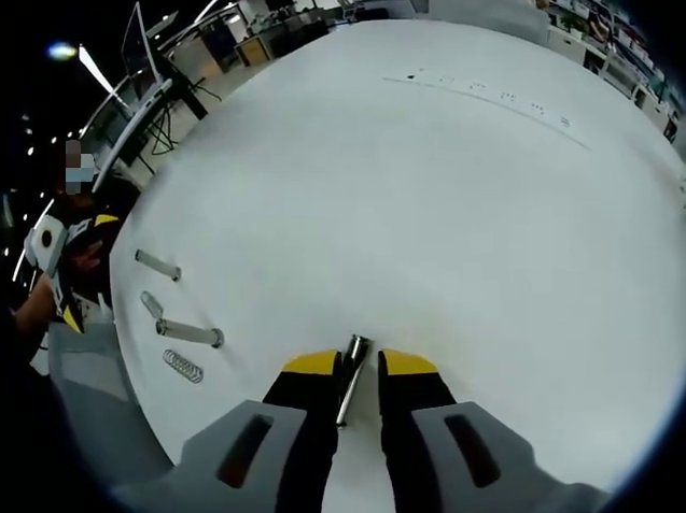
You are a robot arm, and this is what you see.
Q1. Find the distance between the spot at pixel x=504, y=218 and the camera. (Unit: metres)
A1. about 0.130 m

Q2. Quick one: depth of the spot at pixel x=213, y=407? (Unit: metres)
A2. about 0.136 m

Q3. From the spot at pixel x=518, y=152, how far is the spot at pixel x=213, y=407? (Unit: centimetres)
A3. about 34.5 cm

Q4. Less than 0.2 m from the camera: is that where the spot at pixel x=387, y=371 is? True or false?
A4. true

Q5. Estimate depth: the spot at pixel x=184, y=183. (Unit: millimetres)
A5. about 290 mm

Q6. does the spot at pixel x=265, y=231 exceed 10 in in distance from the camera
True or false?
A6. false

